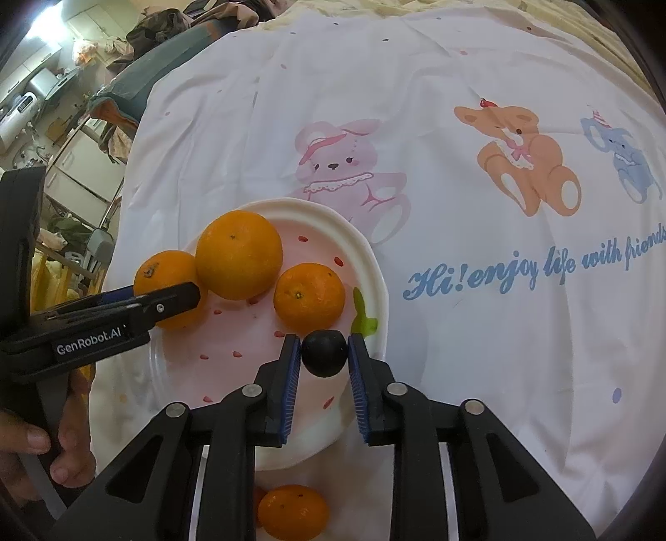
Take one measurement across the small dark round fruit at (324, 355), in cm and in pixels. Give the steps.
Real size ≈ 2.3 cm
Endpoints: (324, 329), (324, 378)
Apparent size = 378 - 329 = 49 px
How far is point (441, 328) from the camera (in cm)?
13.3
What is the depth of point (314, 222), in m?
0.18
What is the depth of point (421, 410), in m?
0.07
